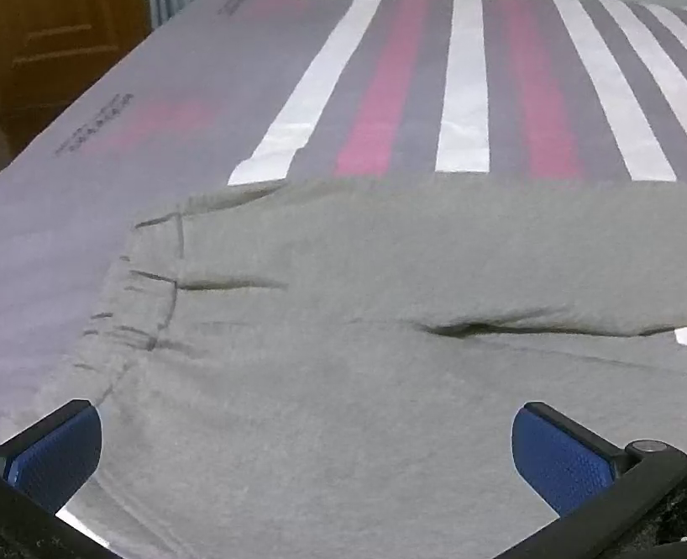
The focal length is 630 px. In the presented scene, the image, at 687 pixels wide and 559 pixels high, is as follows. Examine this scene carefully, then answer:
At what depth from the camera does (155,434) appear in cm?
39.8

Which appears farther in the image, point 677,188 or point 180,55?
point 180,55

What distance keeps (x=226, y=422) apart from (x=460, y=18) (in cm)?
91.5

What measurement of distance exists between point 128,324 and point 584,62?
757 millimetres

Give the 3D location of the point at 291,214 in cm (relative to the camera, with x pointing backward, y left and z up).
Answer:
(-59.0, 4.9, 6.0)

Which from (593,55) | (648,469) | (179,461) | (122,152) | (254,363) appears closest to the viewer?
(648,469)

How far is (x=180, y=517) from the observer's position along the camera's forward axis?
1.138 ft

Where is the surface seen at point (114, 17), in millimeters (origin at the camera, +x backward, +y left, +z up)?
(-2091, 837, 968)

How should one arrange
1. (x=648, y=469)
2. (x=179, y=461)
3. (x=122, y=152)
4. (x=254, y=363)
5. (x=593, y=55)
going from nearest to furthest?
(x=648, y=469) < (x=179, y=461) < (x=254, y=363) < (x=122, y=152) < (x=593, y=55)

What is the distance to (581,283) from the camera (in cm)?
49.1

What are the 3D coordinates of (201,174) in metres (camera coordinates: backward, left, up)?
(-0.662, 0.152, 0.112)

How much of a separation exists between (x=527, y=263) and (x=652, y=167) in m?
0.240

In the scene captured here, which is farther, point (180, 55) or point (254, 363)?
point (180, 55)

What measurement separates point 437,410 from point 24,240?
0.443m

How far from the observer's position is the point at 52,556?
6.6 centimetres

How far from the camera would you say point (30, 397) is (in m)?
0.424

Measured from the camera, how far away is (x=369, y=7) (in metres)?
1.147

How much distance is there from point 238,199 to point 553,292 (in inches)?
12.23

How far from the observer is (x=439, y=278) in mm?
508

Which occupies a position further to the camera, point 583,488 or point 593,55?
point 593,55

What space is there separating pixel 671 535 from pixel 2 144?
8.415 feet

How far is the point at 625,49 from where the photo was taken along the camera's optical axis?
3.014ft

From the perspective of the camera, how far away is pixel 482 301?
0.483 meters
